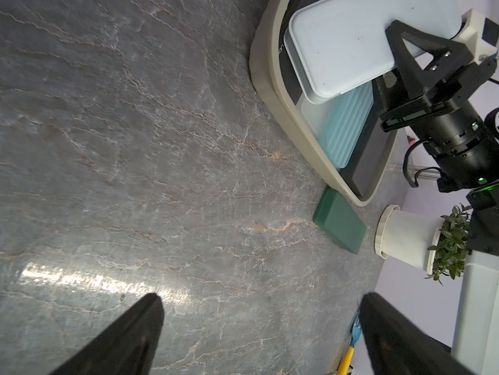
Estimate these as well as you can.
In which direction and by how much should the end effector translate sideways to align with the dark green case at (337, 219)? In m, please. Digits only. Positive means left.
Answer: -0.153
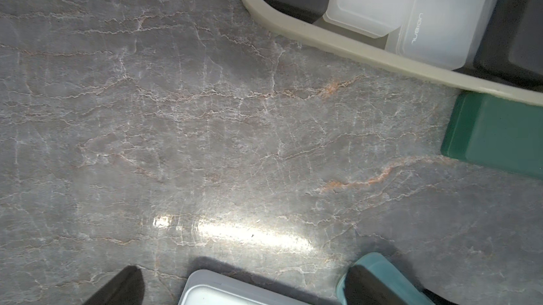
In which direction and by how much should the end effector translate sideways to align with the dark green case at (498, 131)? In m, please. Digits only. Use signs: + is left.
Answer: -0.267
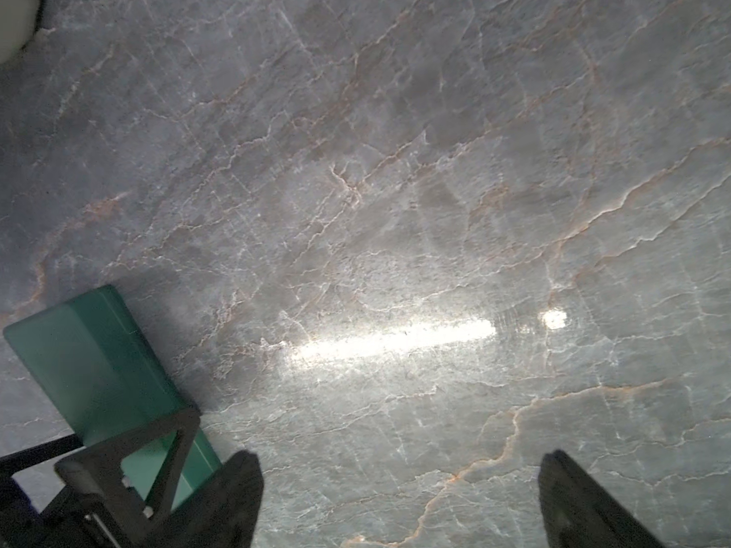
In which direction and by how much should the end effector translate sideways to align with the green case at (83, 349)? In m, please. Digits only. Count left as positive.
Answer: +0.195
